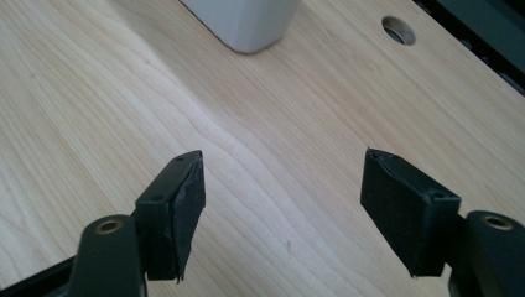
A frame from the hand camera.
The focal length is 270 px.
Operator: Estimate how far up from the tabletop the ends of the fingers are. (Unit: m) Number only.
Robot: 0.073
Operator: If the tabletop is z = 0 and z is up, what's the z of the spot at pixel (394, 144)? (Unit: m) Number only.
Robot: 0.000
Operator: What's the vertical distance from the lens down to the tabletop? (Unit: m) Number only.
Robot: 0.169
